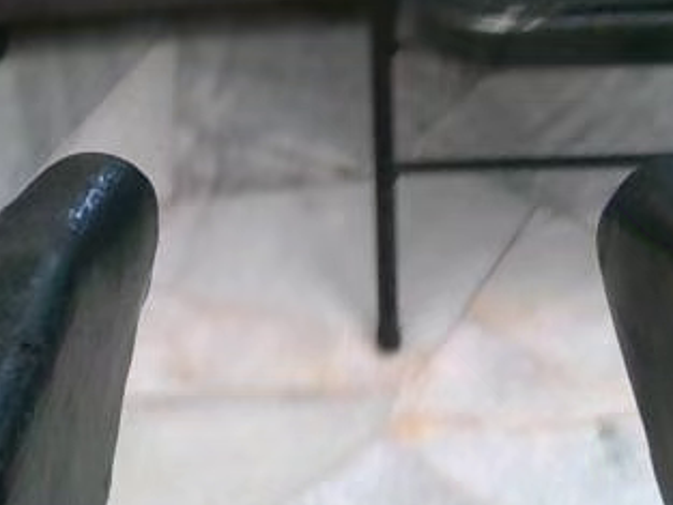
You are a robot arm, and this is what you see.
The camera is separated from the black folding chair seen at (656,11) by 50.1 cm.
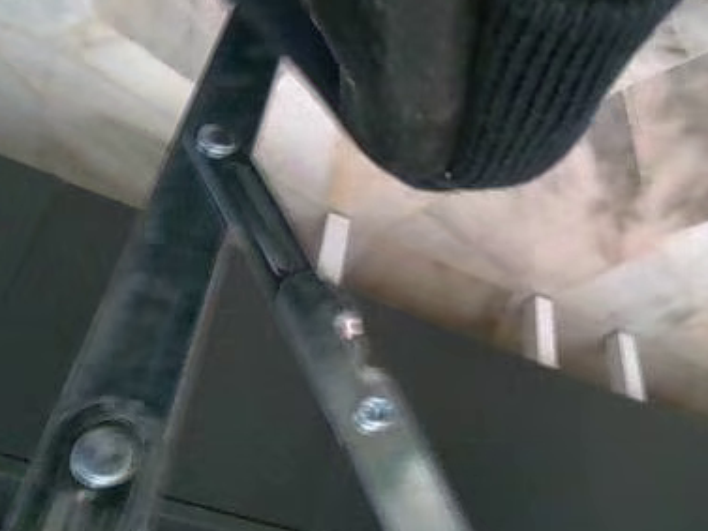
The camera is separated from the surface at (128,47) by 98.8 cm.
